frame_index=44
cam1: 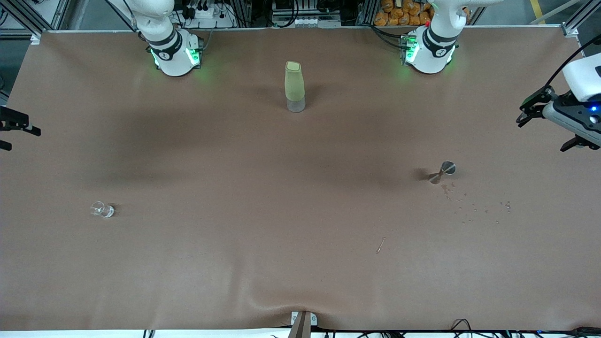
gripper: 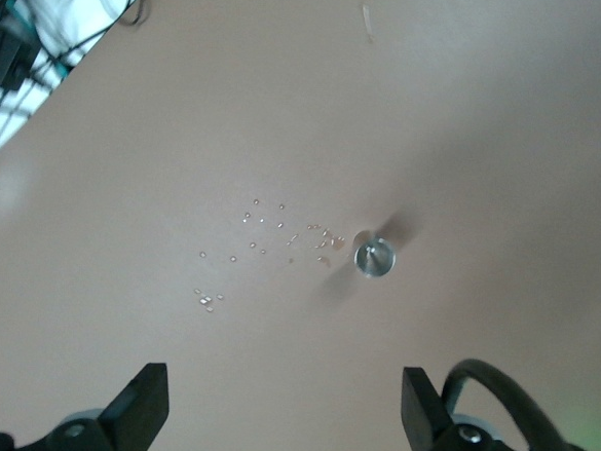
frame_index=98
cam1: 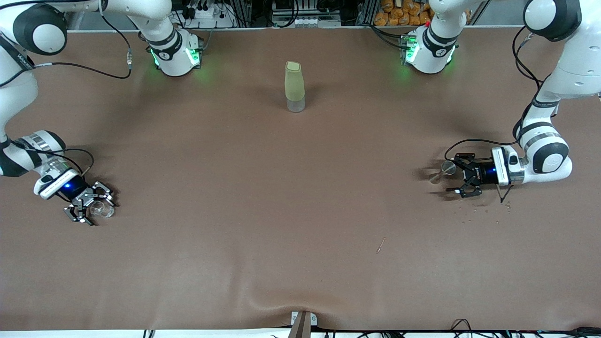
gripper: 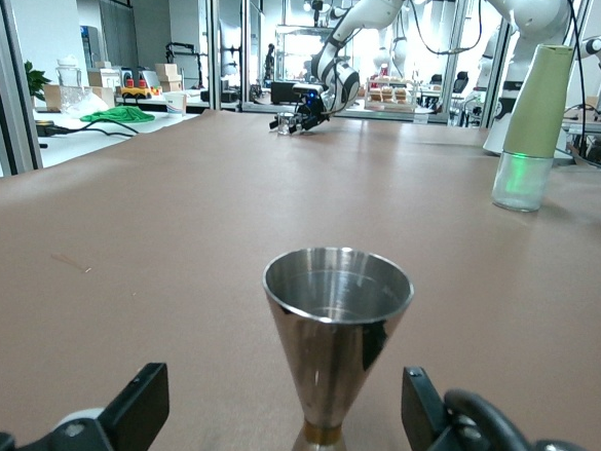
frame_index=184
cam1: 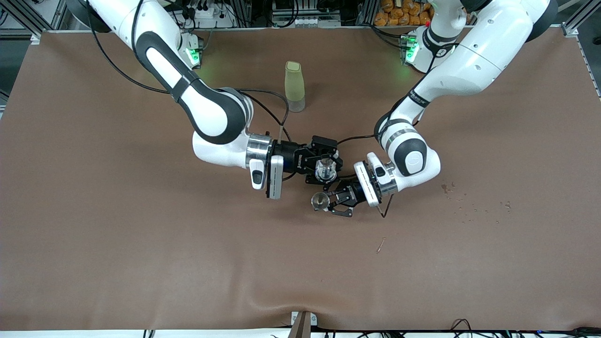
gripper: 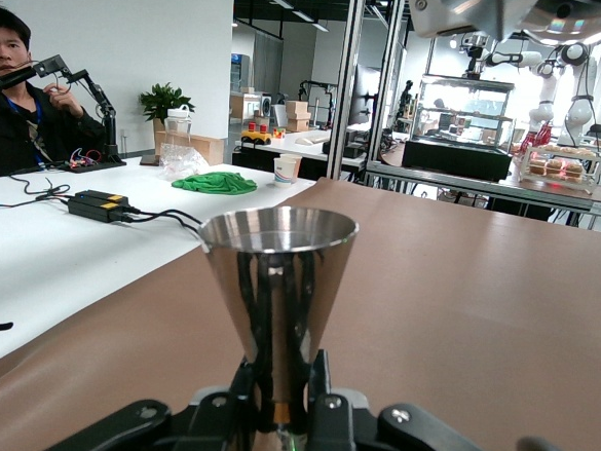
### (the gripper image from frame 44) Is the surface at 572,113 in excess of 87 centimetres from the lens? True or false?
false

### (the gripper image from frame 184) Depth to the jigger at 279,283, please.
It's roughly 9.8 centimetres from the lens.

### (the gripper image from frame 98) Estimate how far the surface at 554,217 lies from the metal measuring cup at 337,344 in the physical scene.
approx 59.5 centimetres

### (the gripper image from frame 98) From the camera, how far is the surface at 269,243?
Maybe 44.3 centimetres.

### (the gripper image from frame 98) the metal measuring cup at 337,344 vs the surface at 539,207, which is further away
The surface at 539,207 is more distant.

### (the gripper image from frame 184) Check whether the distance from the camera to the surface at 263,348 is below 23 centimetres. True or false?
true

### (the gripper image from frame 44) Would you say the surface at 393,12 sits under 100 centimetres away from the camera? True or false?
true

